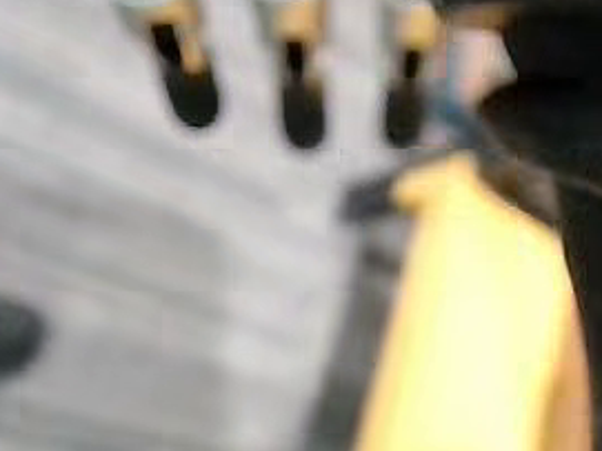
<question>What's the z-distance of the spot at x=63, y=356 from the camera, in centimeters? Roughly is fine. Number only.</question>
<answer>52</answer>
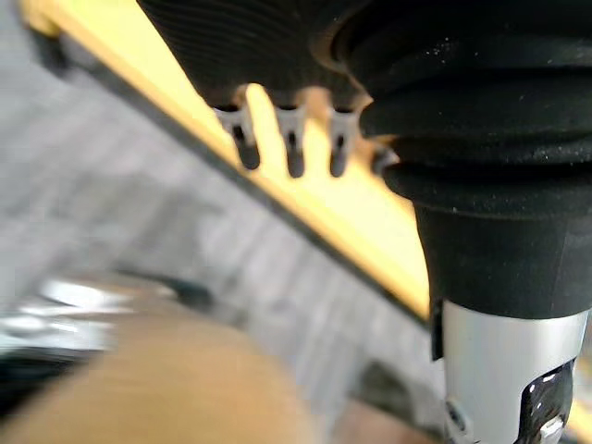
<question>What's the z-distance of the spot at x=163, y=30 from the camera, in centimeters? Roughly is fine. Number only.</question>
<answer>7</answer>
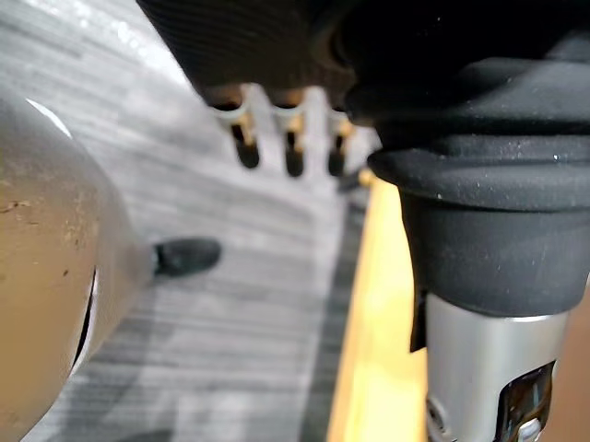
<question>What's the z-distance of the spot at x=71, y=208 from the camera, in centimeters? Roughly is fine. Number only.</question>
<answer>11</answer>
